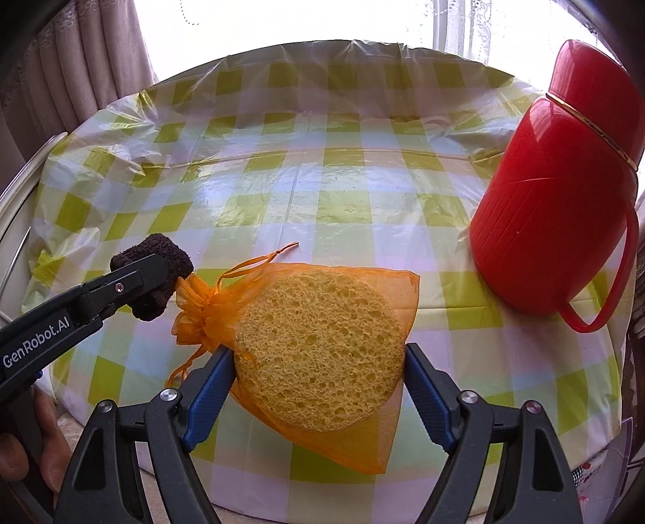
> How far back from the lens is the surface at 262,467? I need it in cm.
13 centimetres from the camera.
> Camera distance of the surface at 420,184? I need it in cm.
27 centimetres.
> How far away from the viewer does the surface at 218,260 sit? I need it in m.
0.23 metres or so.
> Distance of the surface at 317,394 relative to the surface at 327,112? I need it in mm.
445 millimetres or so.
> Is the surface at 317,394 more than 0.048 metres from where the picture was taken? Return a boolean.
True
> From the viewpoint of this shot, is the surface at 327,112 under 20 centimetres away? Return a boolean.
False
